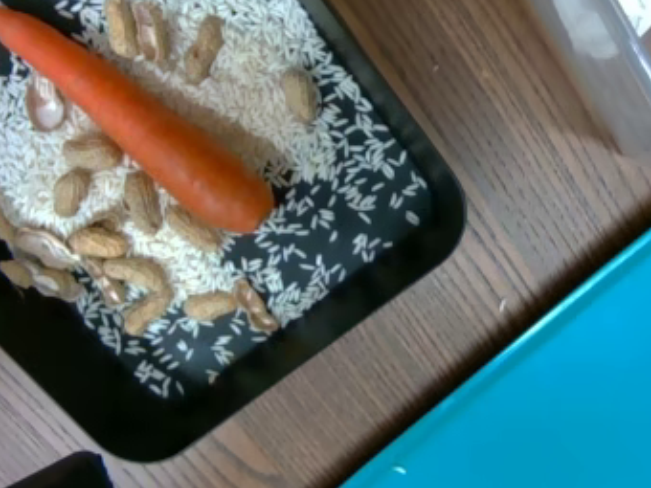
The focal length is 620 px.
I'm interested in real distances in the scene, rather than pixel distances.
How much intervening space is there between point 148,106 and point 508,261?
0.169 metres

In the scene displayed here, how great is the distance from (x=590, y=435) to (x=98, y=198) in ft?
0.845

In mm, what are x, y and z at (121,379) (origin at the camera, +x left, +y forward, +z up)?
(94, 304, -64)

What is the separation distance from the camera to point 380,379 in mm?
302

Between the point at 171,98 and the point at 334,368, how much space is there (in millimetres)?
142

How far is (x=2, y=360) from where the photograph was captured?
0.315 metres

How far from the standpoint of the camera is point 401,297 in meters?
0.292

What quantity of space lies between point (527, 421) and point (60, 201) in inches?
9.33

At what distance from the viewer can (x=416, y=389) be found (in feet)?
0.989

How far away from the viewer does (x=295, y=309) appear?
0.294 metres

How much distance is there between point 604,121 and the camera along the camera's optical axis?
10.56 inches

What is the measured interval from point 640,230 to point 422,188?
0.106m

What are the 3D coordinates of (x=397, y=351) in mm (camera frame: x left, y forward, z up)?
(-35, 298, -52)

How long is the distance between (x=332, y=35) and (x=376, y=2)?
0.077ft

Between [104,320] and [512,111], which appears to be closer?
[512,111]

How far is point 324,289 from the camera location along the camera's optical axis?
11.43 inches

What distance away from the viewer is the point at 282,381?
0.306m

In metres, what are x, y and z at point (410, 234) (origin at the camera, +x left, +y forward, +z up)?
(-0.039, 0.282, 0.004)

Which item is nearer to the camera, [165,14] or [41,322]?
[165,14]

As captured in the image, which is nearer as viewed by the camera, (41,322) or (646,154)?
(646,154)

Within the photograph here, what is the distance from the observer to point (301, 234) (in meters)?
0.286
